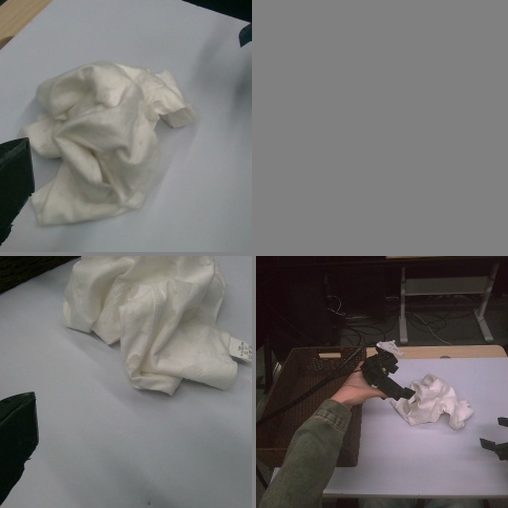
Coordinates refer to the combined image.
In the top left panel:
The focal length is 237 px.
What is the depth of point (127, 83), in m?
0.225
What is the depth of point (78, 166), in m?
0.226
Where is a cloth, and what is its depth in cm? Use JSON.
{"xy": [109, 142], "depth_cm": 21.5}
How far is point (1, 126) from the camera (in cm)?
31.7
